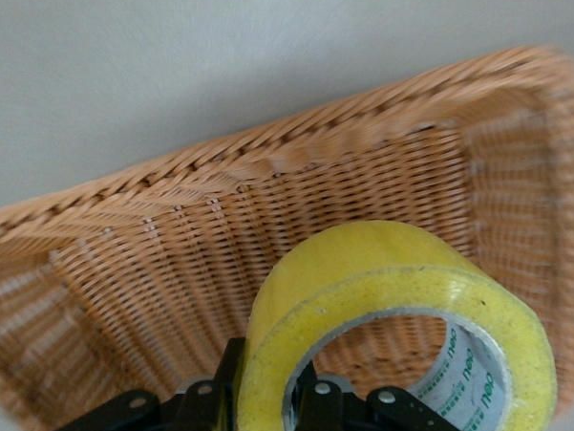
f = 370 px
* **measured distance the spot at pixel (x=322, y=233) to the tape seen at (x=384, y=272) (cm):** 5.1
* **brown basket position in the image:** (x=165, y=226)
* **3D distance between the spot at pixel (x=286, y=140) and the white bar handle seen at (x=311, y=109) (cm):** no white bar handle visible
